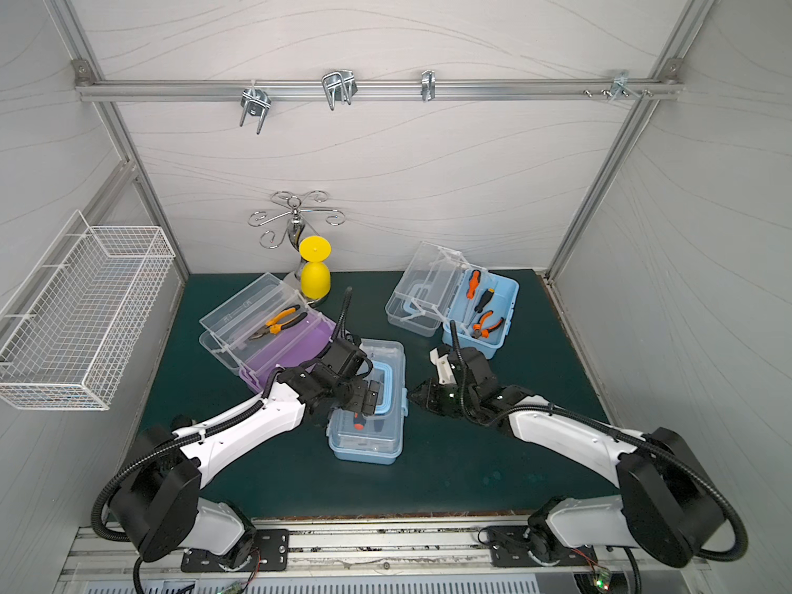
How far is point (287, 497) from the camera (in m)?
0.80
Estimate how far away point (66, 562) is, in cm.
73.4
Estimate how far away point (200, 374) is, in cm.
100.4
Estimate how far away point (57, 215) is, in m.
0.73
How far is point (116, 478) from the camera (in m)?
0.41
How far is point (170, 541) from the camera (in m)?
0.43
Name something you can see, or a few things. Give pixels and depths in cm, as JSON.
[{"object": "large blue toolbox clear lid", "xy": [353, 437], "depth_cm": 80.5}, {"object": "purple toolbox clear lid", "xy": [258, 318], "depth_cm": 98.8}, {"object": "small blue toolbox clear lid", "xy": [424, 299], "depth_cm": 103.9}, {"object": "black handled screwdriver", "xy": [486, 297], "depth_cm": 116.0}, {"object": "metal double hook", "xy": [340, 86], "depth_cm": 78.6}, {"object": "white wire basket", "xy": [68, 334], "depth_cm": 69.5}]
